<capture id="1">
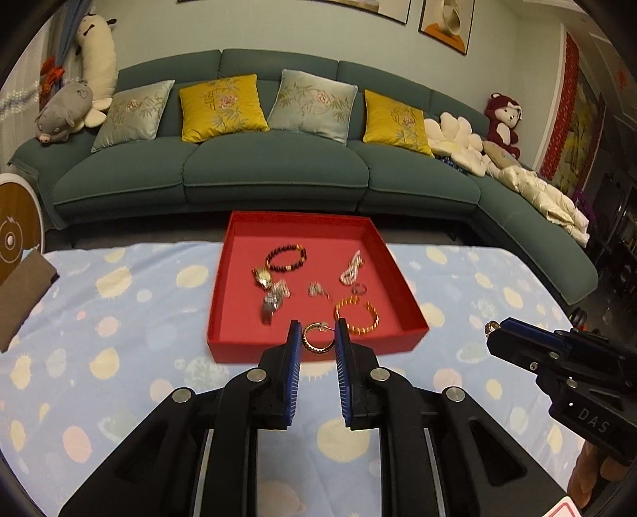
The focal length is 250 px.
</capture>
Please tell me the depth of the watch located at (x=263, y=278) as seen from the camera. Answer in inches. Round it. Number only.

13

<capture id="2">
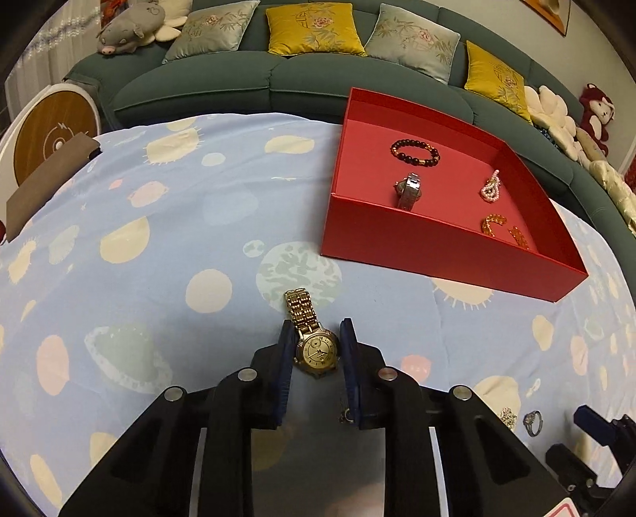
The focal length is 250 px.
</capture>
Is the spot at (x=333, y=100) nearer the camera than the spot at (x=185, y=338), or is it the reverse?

spot at (x=185, y=338)

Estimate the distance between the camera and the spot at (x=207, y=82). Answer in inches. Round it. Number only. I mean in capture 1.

36

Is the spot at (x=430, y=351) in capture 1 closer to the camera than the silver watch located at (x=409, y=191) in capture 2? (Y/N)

N

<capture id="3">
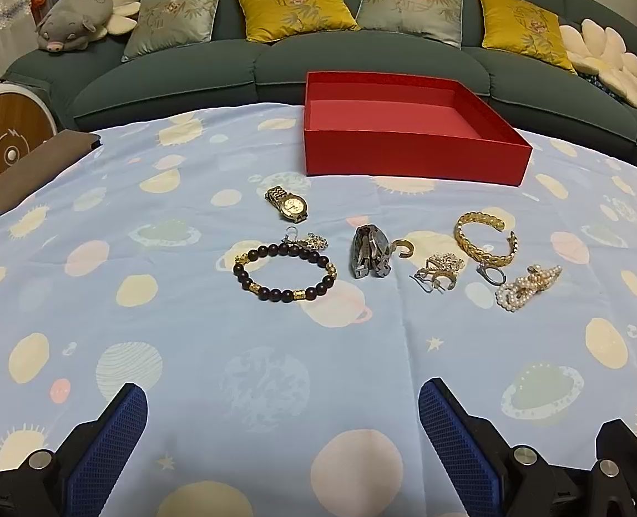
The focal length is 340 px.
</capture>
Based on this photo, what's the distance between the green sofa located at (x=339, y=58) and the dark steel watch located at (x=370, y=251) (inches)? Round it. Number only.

34

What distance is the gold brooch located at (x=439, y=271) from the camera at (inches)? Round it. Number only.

9

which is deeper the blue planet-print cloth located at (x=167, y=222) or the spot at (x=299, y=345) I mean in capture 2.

blue planet-print cloth located at (x=167, y=222)

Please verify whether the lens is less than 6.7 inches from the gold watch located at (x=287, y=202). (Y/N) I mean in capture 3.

N

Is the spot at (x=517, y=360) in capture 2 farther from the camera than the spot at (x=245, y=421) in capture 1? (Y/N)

Y

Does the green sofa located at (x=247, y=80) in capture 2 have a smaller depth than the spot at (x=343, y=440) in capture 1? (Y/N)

N

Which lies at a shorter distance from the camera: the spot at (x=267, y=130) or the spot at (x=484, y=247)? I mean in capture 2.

spot at (x=484, y=247)

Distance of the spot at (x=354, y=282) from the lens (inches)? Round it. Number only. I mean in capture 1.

15

